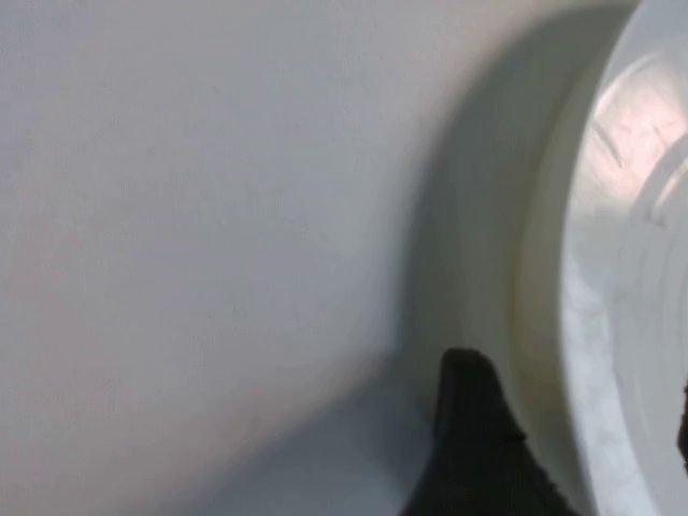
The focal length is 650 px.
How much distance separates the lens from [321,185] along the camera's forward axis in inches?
4.65

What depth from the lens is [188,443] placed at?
10.4cm

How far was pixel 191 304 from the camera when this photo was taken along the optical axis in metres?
0.11

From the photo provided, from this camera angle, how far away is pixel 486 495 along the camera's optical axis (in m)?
0.07

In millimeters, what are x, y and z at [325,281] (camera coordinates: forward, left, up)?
(117, 2, -3)

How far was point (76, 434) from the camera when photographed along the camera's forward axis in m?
0.10

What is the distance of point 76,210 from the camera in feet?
0.33

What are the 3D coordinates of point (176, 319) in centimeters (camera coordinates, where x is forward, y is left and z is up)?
(10.5, 2.6, -0.9)

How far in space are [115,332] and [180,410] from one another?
0.052ft

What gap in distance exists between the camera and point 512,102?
13.9cm

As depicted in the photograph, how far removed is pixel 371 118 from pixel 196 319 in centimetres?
5.0

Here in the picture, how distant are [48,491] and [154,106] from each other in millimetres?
61

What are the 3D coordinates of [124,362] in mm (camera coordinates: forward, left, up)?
(102, 33, -15)

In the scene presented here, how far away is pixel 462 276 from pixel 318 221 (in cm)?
3.2

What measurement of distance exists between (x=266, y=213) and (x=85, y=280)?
3.1 centimetres

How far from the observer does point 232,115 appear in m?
0.11

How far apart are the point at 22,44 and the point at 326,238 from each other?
0.187 feet

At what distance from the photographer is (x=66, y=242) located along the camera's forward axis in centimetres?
10.0
